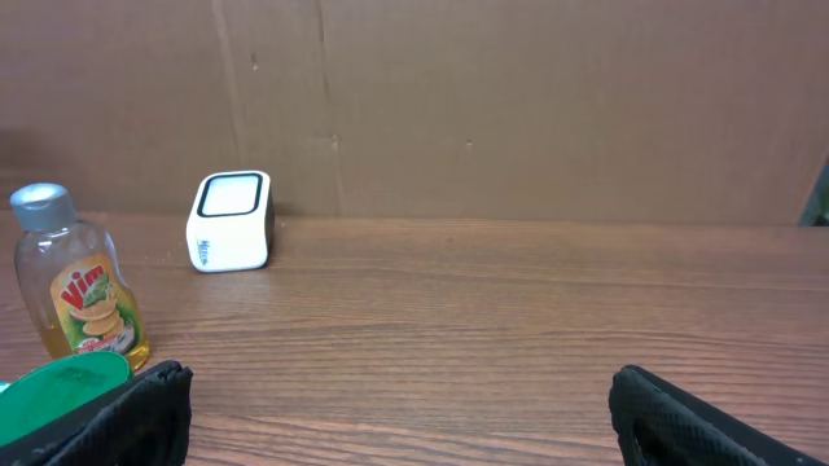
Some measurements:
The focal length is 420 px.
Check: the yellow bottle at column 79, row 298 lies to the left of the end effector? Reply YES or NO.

YES

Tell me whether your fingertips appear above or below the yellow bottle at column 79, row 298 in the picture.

below

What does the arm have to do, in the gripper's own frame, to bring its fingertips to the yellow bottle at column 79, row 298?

left 24.5 centimetres, down 10.1 centimetres, forward 18.4 centimetres

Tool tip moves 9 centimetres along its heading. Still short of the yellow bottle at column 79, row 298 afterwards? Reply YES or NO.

YES

